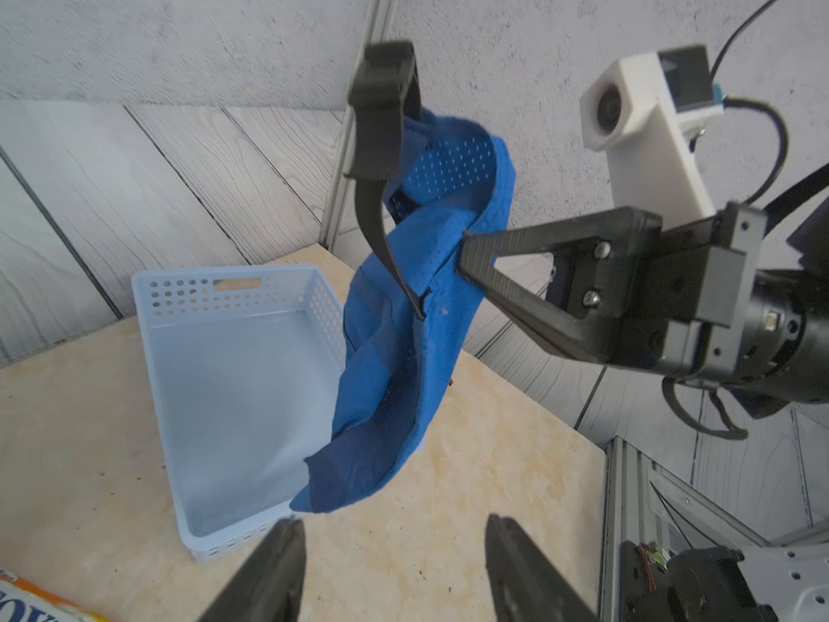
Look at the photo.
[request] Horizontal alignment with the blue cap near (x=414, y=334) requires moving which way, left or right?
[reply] Right.
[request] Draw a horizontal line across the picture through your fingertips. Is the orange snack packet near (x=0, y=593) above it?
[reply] No.
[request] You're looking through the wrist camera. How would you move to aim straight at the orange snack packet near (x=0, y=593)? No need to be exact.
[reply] Left by 11 in, down by 7 in.
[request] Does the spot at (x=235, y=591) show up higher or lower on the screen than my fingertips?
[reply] Lower.
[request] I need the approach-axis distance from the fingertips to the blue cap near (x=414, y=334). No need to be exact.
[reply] 3 in.
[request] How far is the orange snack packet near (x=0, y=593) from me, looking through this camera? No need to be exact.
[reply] 10 in.
